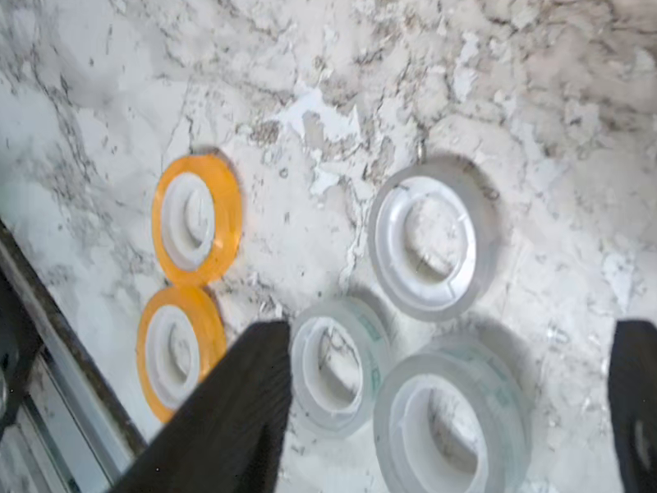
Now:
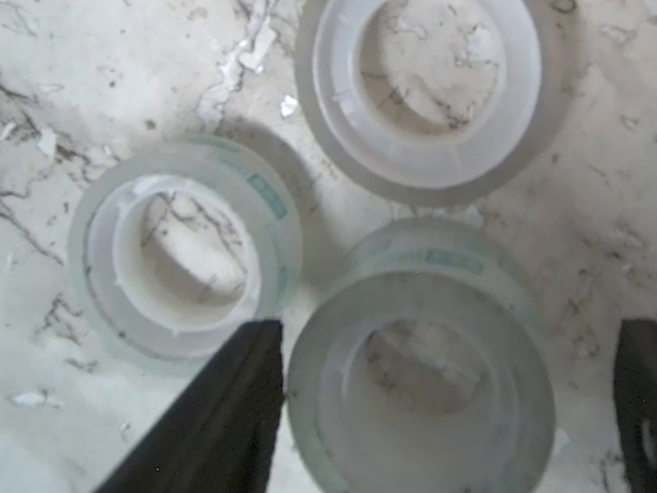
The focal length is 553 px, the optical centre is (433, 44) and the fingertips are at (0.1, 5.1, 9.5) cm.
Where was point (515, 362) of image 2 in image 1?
[483, 417]
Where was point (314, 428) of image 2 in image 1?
[389, 462]
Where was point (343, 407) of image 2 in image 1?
[404, 450]
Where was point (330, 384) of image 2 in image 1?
[395, 433]
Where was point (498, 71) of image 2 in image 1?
[462, 237]
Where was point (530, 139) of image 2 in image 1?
[480, 273]
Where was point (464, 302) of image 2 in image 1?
[450, 374]
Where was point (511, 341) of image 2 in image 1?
[480, 403]
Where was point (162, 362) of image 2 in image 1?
[326, 431]
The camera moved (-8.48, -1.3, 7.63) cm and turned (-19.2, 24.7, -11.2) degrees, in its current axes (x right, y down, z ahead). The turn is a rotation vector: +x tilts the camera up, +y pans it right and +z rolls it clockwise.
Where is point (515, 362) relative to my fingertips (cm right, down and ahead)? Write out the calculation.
In image 1: (483, 417)
Lens distortion: small
Corrected for the turn = (483, 417) rotated by (19.2, -24.7, 11.2) degrees = (194, 186)
Shift in x = 194 - 515 = -321 px
Pixels from centre = 194 - 433 = -239 px
Depth = (focal length · move right - pixels from centre · move ahead) / shift = (553 · (-8.48) - (-239) · 7.63) / (-321) = (-4689.44 - (-1823.57)) / (-321) = -2865.87 / (-321) = 8.9 cm
Right of the camera ≈ 1.3 cm
Down from the camera ≈ 4.8 cm
Offset = (right, down, depth) - fingertips = (1.3, 4.8, 8.9) - (0.1, 5.1, 9.5) = (1.2, -0.3, -0.6) cm
Is that point where the fingertips would close? yes
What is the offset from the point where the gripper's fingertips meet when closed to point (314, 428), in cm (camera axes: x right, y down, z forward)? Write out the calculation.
In image 1: (389, 462)
Lens distortion: small
Corrected for the turn = (389, 462) rotated by (19.2, -24.7, 11.2) degrees = (89, 224)
Shift in x = 89 - 314 = -225 px
Pixels from centre = 89 - 433 = -344 px
Depth = (focal length · move right - pixels from centre · move ahead) / shift = (553 · (-8.48) - (-344) · 7.63) / (-225) = (-4689.44 - (-2624.72)) / (-225) = -2064.72 / (-225) = 9.2 cm
Right of the camera ≈ -2.0 cm
Down from the camera ≈ 6.0 cm
Offset = (right, down, depth) - fingertips = (-2.0, 6.0, 9.2) - (0.1, 5.1, 9.5) = (-2.1, 0.9, -0.3) cm
Is that point where the fingertips would close? maybe
